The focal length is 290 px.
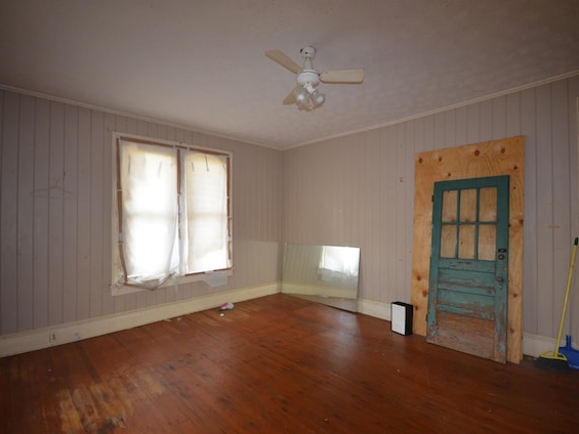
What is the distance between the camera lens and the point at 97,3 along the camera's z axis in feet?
6.27

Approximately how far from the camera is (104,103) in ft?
11.8

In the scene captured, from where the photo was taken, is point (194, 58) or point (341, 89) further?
point (341, 89)

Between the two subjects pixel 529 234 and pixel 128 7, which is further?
pixel 529 234

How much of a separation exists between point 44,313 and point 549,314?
538 centimetres

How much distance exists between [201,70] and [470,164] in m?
3.07

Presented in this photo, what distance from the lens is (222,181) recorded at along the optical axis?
16.1 ft

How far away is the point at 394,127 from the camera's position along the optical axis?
4.10 meters

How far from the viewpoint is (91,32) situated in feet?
7.23

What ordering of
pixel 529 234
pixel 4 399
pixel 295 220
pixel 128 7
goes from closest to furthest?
1. pixel 128 7
2. pixel 4 399
3. pixel 529 234
4. pixel 295 220

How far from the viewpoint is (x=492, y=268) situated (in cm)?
305

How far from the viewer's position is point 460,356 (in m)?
3.01

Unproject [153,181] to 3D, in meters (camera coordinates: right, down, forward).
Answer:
(-1.88, -0.49, 4.11)

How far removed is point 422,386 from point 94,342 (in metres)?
3.57

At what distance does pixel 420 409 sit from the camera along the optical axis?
217 centimetres

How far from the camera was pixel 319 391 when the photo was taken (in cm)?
244

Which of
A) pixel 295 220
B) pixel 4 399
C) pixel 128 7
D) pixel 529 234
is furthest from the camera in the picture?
pixel 295 220

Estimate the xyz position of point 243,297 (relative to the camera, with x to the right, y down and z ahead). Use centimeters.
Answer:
(-80, 140, 511)

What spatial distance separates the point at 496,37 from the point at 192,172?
3914 mm

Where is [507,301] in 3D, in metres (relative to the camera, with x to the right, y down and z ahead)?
(2.28, 0.88, 2.96)

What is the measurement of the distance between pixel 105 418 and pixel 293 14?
10.4 ft

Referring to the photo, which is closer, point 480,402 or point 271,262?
point 480,402

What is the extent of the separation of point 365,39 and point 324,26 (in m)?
0.36
